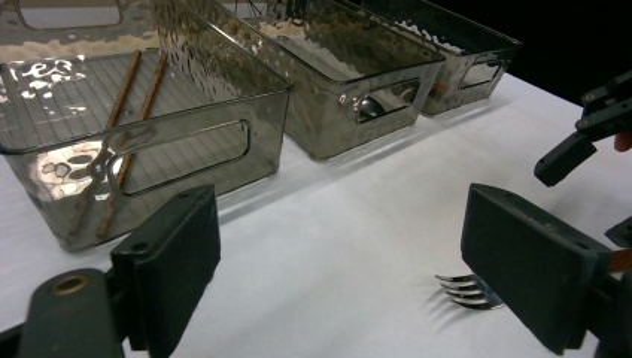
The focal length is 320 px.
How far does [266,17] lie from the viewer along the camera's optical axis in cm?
45.6

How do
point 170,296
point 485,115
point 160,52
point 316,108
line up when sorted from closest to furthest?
point 170,296 → point 316,108 → point 160,52 → point 485,115

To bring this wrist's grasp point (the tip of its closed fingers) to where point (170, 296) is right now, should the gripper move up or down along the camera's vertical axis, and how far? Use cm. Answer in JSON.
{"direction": "down", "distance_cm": 1.9}

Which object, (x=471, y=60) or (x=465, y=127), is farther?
(x=465, y=127)

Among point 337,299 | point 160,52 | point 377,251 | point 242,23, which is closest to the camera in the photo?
point 337,299

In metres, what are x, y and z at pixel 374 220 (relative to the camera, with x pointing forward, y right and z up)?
(0.244, 0.046, -0.031)

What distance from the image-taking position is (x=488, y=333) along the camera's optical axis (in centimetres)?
19.1

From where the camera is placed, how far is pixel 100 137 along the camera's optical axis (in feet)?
0.49

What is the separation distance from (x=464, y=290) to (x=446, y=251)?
3.2 centimetres

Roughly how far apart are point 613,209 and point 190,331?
1.260 ft

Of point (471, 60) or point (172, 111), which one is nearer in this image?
point (172, 111)

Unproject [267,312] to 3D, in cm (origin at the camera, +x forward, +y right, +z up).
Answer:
(17.8, -2.6, -7.4)

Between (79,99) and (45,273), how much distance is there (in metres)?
0.18

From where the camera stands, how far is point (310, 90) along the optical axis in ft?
0.82

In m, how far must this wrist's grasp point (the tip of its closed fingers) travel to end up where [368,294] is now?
0.11

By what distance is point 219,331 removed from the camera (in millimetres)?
166

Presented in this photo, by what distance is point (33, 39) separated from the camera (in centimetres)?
31.5

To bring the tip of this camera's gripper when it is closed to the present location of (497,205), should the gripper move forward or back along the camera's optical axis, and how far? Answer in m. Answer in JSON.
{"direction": "back", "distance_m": 0.030}

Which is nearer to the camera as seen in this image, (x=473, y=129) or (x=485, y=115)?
(x=473, y=129)

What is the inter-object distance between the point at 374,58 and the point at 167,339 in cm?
37.9

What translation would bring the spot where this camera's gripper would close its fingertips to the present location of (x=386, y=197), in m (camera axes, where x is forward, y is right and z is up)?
(0.152, 0.049, -0.009)

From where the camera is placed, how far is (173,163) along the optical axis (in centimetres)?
24.9

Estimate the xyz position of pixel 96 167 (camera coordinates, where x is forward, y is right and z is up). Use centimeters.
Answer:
(15.8, -10.8, 0.5)

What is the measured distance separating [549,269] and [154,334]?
0.277 feet

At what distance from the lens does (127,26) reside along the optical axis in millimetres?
355

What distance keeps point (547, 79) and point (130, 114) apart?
2.290 ft

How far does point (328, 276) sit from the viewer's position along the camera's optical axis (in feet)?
0.66
